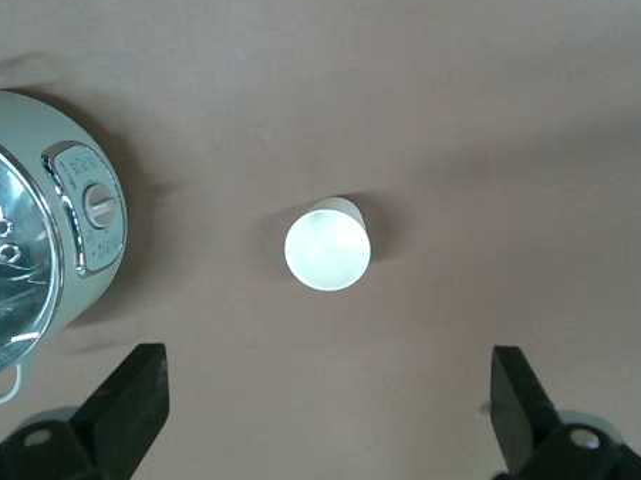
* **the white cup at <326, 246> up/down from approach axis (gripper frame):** down: 0.037 m
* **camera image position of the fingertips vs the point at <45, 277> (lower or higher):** lower
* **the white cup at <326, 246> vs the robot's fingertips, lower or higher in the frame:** higher
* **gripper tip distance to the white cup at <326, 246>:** 0.332 m
